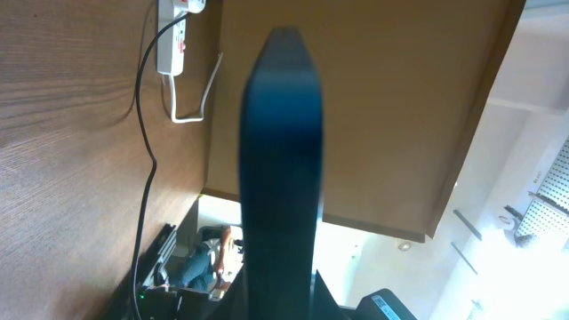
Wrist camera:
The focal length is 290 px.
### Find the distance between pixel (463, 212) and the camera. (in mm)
2592mm.

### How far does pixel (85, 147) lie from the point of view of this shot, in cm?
32.5cm.

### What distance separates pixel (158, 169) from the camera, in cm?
54.8cm.

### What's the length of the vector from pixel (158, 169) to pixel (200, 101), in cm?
25.6cm.

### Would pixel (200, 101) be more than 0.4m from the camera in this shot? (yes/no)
Yes.

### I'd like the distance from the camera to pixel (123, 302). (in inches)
18.3in.

